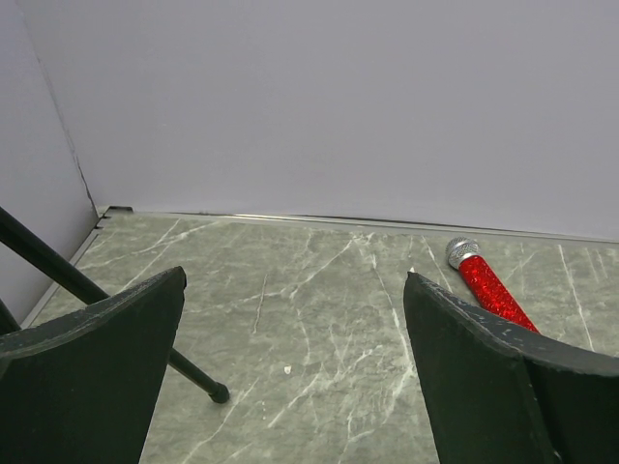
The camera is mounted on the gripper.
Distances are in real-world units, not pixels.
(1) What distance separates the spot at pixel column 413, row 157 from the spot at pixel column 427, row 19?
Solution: 198 millimetres.
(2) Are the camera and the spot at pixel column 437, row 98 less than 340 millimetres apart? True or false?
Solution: False.
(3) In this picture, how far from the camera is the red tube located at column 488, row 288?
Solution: 516 millimetres.
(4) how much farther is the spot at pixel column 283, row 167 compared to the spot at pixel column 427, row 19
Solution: 147 millimetres.
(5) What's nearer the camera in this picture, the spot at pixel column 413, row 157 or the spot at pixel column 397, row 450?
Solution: The spot at pixel column 397, row 450.
